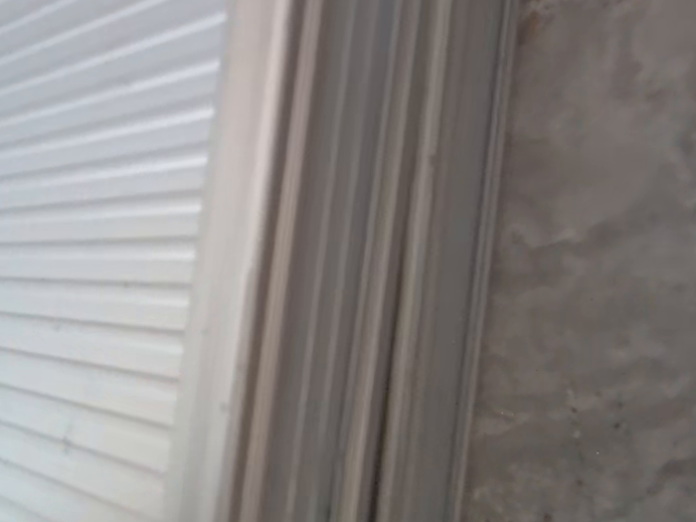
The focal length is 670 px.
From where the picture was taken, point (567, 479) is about 12.1 centimeters away.
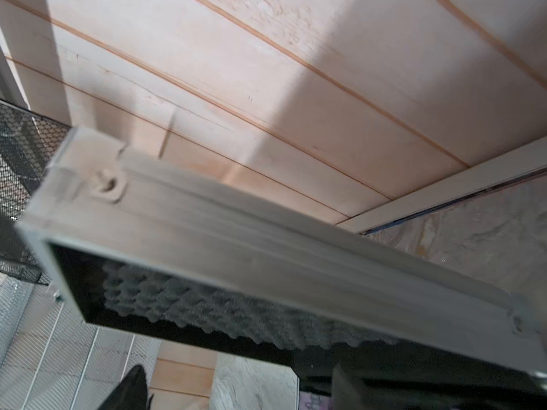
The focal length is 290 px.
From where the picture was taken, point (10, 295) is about 47.4 centimeters away.
